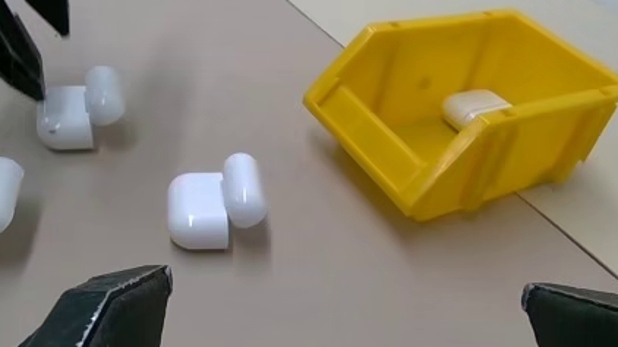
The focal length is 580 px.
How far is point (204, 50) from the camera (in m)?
0.436
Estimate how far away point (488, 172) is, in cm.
31.5
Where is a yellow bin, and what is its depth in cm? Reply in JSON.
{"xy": [432, 164], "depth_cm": 29.8}
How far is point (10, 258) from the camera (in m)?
0.269
